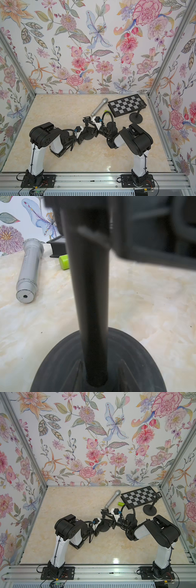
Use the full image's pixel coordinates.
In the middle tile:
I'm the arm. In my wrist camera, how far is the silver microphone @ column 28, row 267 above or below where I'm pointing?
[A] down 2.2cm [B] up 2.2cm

[B]

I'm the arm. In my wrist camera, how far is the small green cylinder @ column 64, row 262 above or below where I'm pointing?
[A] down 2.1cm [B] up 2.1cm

[B]

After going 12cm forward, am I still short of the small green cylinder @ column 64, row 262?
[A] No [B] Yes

[B]

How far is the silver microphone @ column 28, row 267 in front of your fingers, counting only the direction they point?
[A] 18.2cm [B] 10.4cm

[A]

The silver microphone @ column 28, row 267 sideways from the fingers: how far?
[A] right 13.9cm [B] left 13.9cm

[B]

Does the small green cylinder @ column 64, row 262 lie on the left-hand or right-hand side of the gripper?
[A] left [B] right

[A]

